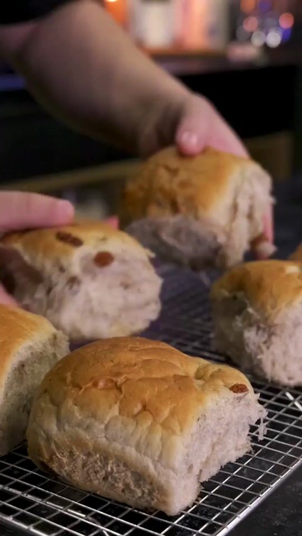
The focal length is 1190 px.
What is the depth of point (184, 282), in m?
0.77
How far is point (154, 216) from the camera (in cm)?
72.0
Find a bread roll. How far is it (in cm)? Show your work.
Pixel: (141, 421)
Edge pixels: (30, 421), (262, 416)
Size in pixels = sqrt((262 - 30)^2 + (421 - 416)^2) = 232 px
Physical size ≈ 10.5 cm
Distance from the camera = focal length * physical size / size in pixels = 1190 * 10.5 / 232 = 53.9 cm
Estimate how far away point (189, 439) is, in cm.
52.6
